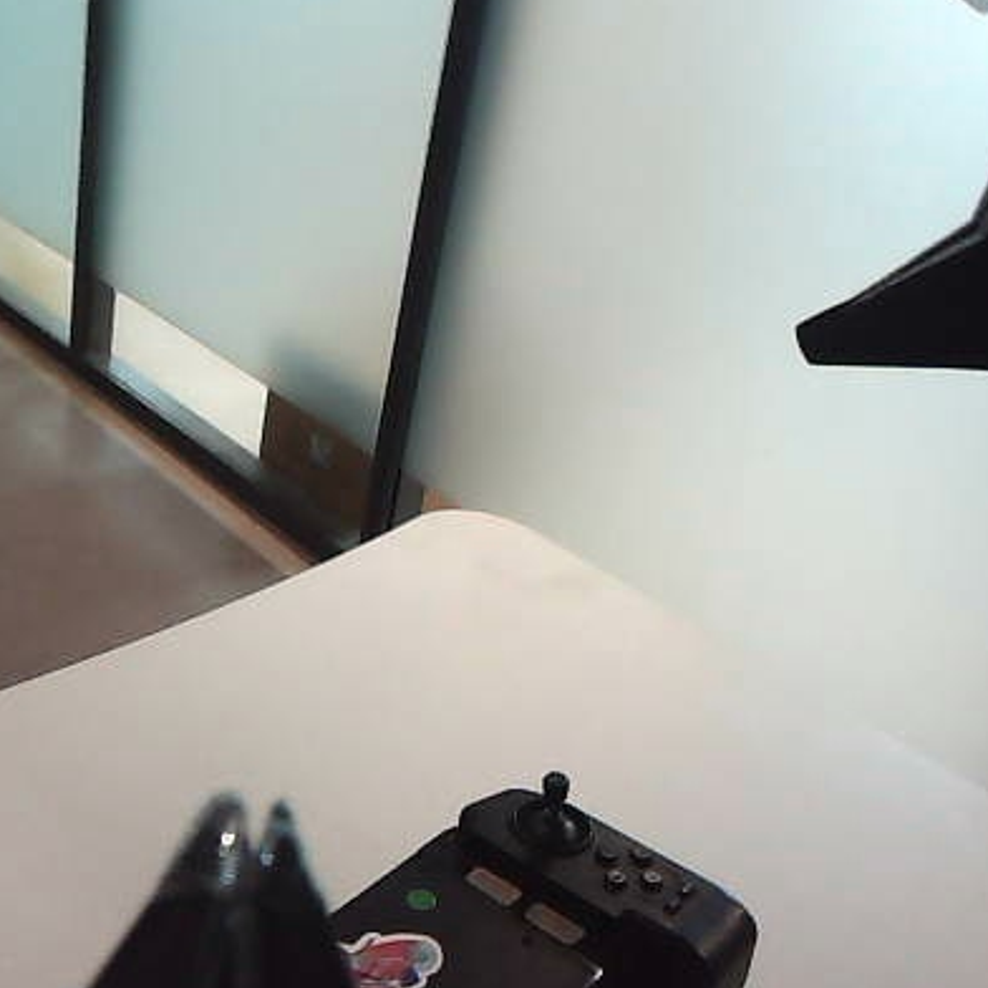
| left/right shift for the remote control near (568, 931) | right: 7.7 centimeters |
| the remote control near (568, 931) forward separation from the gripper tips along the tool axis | 18.6 centimeters |
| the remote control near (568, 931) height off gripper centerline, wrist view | down: 26.6 centimeters |
